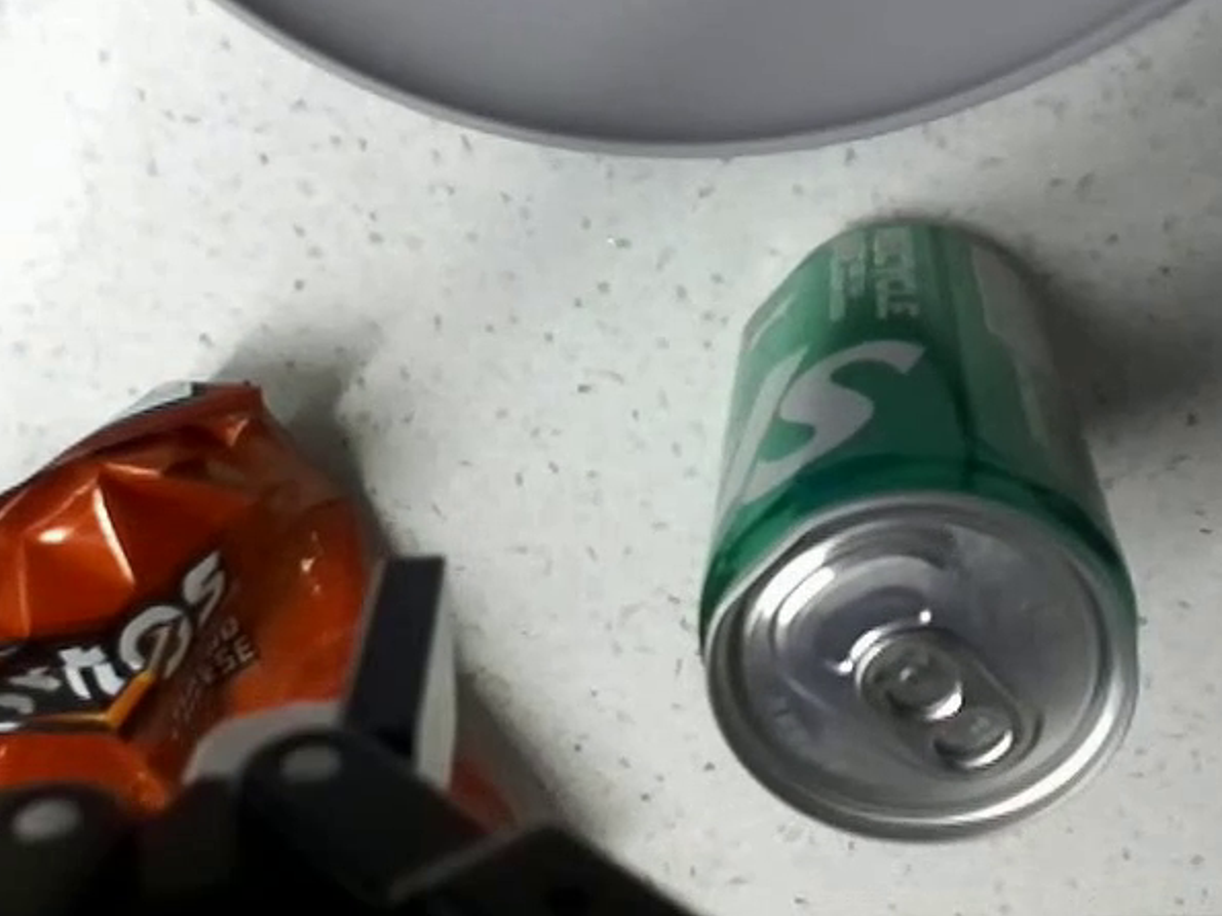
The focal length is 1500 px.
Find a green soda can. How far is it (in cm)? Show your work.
Pixel: (921, 530)
Edges: (700, 595), (1094, 476)
Size in pixels = sqrt((1094 - 700)^2 + (595 - 476)^2) = 412 px
Physical size ≈ 5.3 cm
Distance = focal length * physical size / size in pixels = 1500 * 5.3 / 412 = 19.3 cm
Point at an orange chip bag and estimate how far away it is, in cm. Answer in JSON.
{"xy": [107, 600], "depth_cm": 27.5}
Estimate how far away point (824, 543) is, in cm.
18.7
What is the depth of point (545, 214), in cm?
28.4
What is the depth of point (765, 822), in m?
0.34
